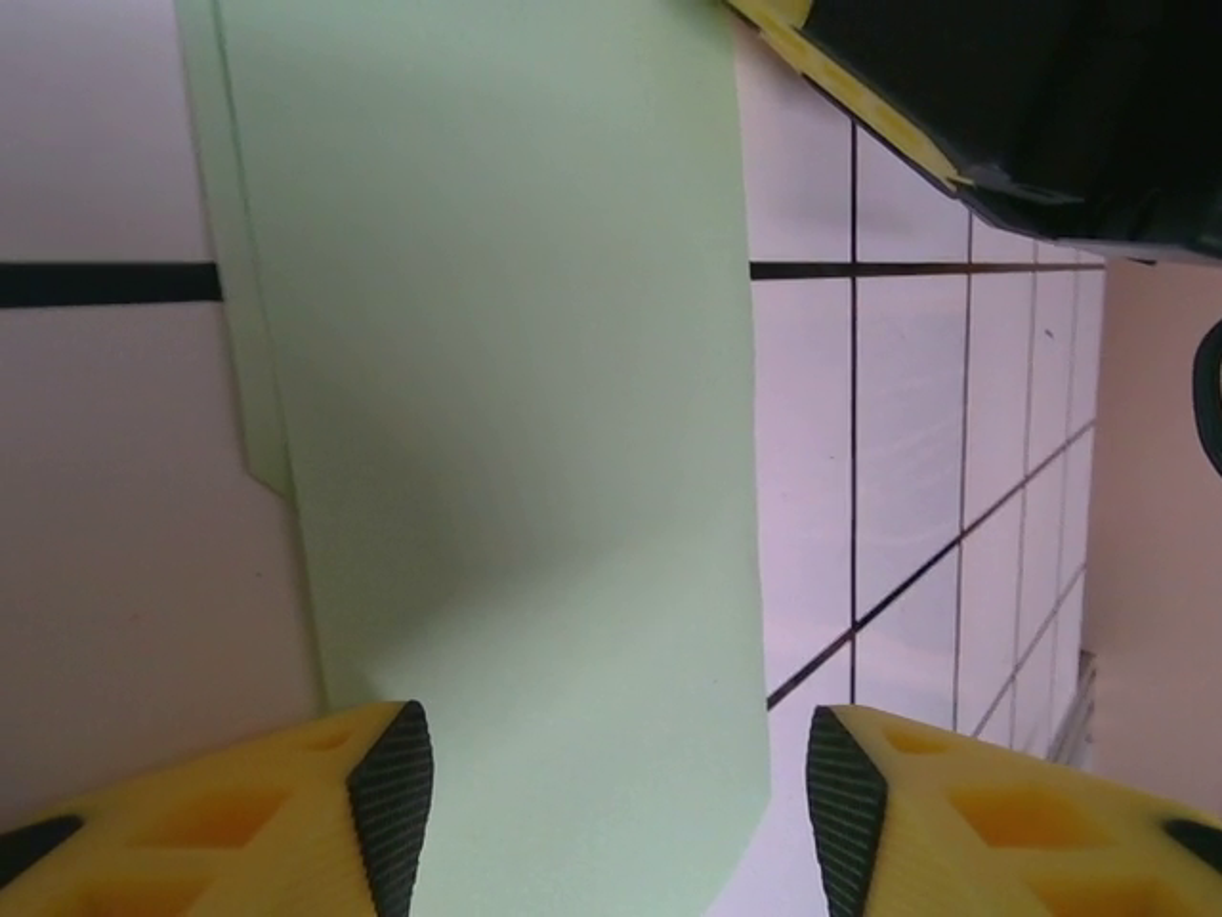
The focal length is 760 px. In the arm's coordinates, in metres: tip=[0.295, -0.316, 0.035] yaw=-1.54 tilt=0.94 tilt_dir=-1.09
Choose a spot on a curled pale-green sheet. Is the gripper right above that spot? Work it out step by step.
Curled pale-green sheet: pixel (485, 205)
Where the gripper would land: (478, 685)
Offset right in the image ≈ 0.002 m
Offset up in the image ≈ 0.068 m
Image right, in the arm's axes = (cos(yaw), sin(yaw)) = (cos(-1.54), sin(-1.54)) = (0.031, -1.000)
Image up, in the arm's axes = (-sin(yaw), cos(yaw)) = (1.000, 0.031)
Move = offset right · image right + offset up · image up = 0.002 · (0.031, -1.000) + 0.068 · (1.000, 0.031) = (0.068, 0.000) m
Target = tip + move = (0.295, -0.316) + (0.068, 0.000) = (0.363, -0.316) m
Length of the move = √(0.068² + 0.000²) = 0.068 m
Lined up (within 0.02 m)? 0.068 ≥ 0.02, so no
